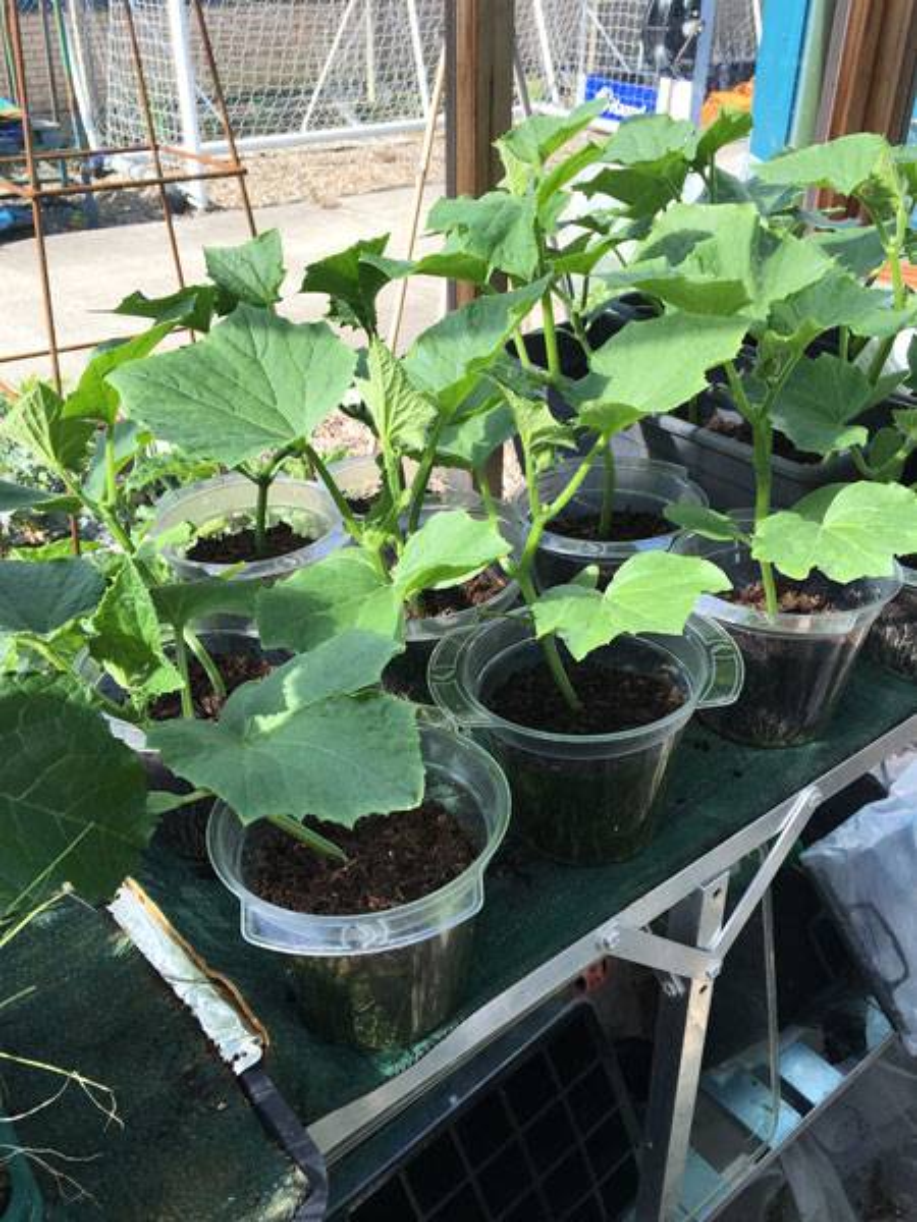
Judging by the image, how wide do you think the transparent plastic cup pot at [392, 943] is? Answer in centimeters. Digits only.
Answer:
13.1
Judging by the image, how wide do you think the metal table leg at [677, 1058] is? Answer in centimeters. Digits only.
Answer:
2.6
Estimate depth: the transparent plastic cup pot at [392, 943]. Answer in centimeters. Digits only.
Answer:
66.0
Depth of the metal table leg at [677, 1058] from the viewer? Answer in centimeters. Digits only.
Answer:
91.6
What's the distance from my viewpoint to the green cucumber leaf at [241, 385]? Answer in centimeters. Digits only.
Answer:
73.3
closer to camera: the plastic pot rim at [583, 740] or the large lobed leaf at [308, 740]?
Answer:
large lobed leaf
